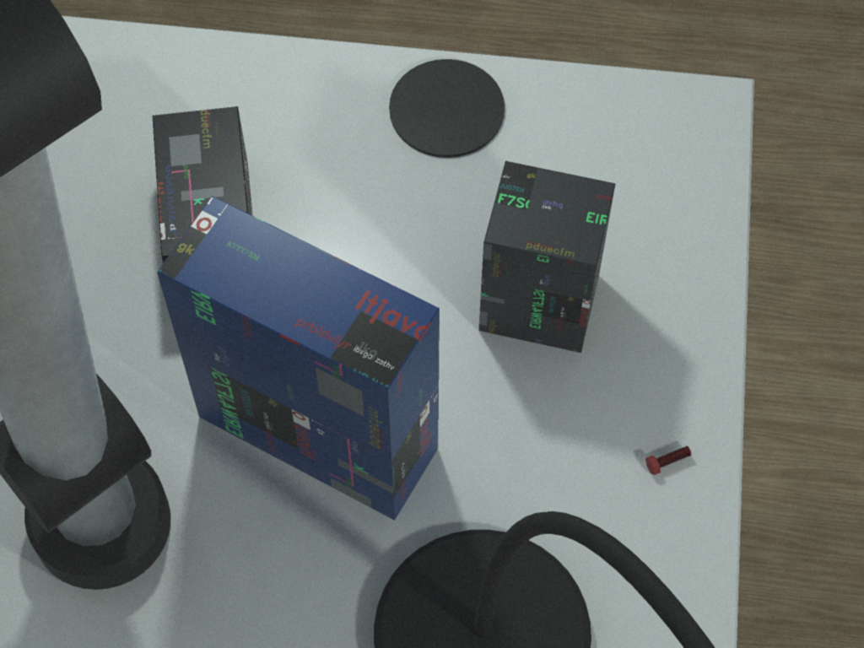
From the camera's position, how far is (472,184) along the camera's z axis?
1323mm

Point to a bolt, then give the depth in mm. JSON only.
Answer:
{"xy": [666, 459], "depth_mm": 1208}

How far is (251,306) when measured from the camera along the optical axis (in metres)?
1.030

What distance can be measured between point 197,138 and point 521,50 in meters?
1.109

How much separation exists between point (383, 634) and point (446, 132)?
0.410 metres

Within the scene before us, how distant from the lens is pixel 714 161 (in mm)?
1333

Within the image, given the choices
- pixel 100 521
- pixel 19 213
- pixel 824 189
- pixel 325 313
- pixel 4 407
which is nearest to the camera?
pixel 19 213

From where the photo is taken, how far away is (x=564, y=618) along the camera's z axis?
1.145 m

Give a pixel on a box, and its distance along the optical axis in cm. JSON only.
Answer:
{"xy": [543, 256], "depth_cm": 114.5}

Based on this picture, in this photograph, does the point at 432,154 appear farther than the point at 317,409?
Yes

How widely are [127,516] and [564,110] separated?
0.475m

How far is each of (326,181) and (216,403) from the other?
22.5 centimetres

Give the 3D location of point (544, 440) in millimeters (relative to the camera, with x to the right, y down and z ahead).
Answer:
(80, 83, 1224)

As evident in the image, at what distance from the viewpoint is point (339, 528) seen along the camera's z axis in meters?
1.194

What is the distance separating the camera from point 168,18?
2.319m

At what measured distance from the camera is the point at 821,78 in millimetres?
2275

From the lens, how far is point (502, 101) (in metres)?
1.353

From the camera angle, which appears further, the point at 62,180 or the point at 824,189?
the point at 824,189

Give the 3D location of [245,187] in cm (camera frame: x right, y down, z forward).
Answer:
(-13.4, -9.8, 123.2)
